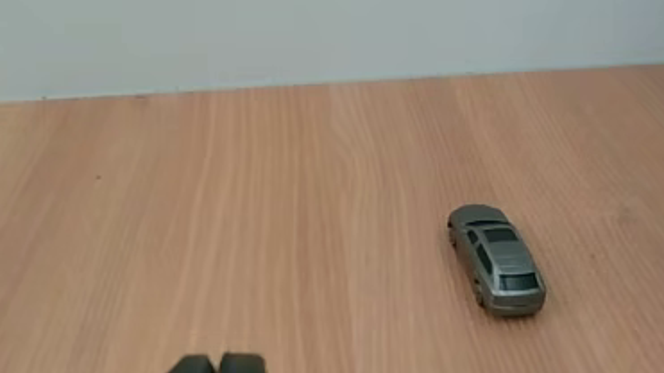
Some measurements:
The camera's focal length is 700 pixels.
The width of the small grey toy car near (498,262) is 0.027 m.
